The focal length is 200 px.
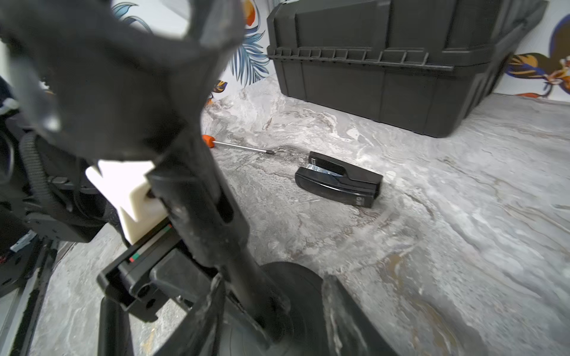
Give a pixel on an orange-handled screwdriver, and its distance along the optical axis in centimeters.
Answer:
(240, 147), 40.1 centimeters

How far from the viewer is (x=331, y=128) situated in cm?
38.5

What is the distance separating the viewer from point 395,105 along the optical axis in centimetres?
31.6

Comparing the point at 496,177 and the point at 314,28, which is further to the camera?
the point at 314,28

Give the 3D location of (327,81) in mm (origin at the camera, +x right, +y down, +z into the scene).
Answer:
(103, -173, 398)

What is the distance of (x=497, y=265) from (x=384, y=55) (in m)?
0.259

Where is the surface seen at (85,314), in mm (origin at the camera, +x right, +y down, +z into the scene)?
(-215, 149, 225)

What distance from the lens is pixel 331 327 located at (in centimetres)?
8.4

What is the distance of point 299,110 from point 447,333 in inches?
16.40

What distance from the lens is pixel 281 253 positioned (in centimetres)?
22.5

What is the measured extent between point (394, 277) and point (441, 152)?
0.640 feet

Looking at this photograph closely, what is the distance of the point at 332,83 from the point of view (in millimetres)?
392

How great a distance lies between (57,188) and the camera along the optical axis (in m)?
0.147

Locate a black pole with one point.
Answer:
(215, 222)

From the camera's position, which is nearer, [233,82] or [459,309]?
[459,309]

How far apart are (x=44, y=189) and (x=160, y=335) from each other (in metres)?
0.153

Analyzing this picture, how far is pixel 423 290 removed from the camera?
0.557ft

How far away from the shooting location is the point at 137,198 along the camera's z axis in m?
0.085
